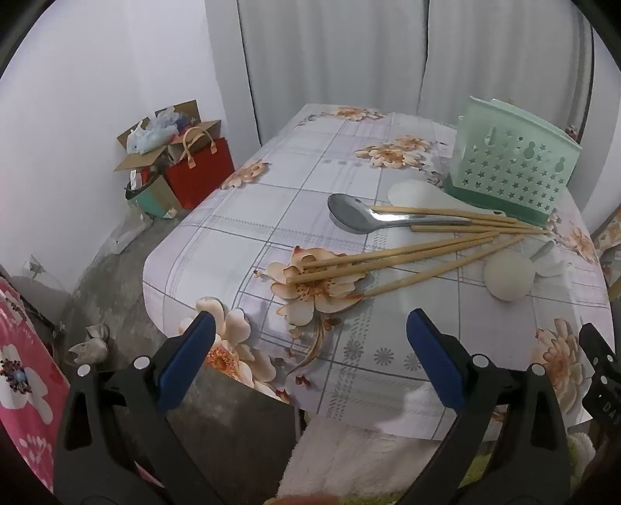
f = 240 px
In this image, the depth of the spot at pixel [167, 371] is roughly 6.0 centimeters.
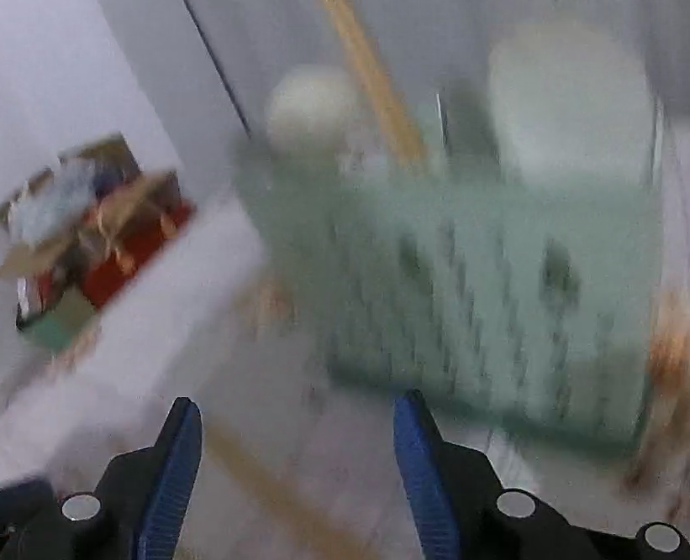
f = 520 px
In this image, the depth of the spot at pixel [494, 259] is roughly 17.2 centimeters.
